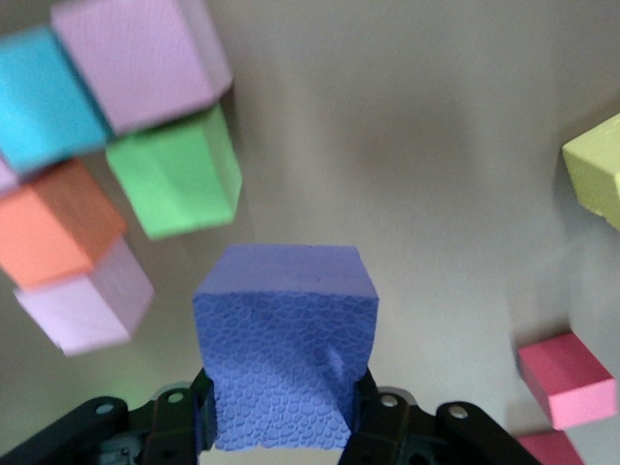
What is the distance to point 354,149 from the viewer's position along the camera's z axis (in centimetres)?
27.9

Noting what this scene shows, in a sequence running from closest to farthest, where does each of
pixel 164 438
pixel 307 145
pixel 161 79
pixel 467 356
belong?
1. pixel 164 438
2. pixel 161 79
3. pixel 307 145
4. pixel 467 356

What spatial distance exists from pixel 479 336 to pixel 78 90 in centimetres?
39.4

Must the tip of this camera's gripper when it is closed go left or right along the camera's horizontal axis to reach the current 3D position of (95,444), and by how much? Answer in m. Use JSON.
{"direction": "left", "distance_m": 0.046}

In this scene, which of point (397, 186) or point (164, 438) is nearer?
point (164, 438)

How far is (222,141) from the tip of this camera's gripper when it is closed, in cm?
15.9

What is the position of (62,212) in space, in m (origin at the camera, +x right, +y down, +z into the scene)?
(-0.163, -0.016, 0.242)

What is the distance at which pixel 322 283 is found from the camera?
12.3 centimetres

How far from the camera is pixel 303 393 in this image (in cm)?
12.5

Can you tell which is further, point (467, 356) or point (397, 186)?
point (467, 356)

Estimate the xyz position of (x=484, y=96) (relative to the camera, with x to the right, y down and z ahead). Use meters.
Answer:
(0.121, -0.099, 0.263)

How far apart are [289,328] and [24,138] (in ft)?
0.64

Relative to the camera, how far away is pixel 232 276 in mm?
126

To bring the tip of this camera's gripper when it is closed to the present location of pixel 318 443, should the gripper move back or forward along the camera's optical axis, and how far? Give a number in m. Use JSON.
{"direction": "back", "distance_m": 0.034}

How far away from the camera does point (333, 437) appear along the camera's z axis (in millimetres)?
130

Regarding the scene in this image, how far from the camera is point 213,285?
0.392 ft

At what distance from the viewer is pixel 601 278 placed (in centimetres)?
35.1

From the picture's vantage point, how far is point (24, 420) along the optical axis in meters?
0.42

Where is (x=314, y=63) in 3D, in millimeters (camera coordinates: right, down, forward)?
(1, -115, 248)

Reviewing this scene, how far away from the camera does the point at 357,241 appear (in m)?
0.32

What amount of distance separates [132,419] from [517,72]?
29.4 cm

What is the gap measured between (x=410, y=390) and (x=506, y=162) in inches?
10.77

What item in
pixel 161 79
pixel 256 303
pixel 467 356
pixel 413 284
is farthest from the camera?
pixel 467 356

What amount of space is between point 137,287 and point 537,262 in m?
0.35

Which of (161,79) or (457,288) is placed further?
(457,288)

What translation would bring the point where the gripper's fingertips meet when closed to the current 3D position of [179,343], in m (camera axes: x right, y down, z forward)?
(-0.123, 0.044, 0.209)
